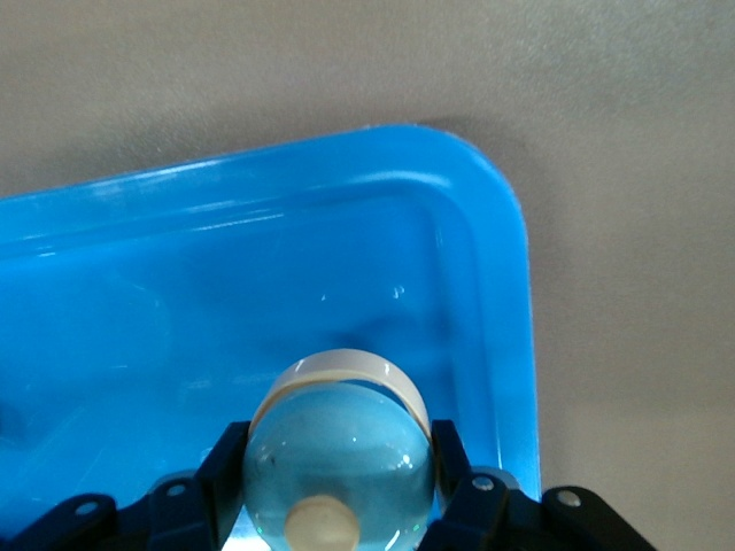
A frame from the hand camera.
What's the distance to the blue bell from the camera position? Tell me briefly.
Roughly 11.2 cm from the viewpoint.
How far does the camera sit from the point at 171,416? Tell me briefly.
Estimated at 19.7 cm.
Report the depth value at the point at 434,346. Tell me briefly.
16.9 cm or so.
